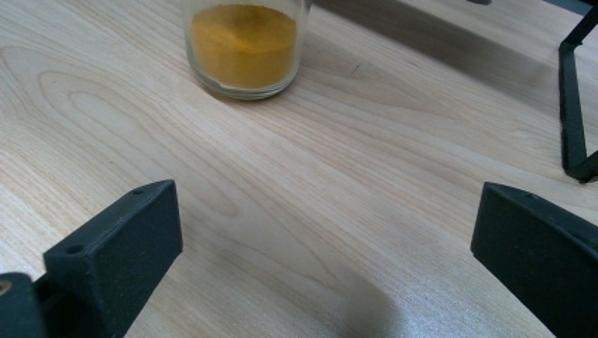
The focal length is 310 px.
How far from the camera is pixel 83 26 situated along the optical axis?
0.824ft

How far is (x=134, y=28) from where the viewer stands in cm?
26.1

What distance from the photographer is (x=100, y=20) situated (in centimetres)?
26.0
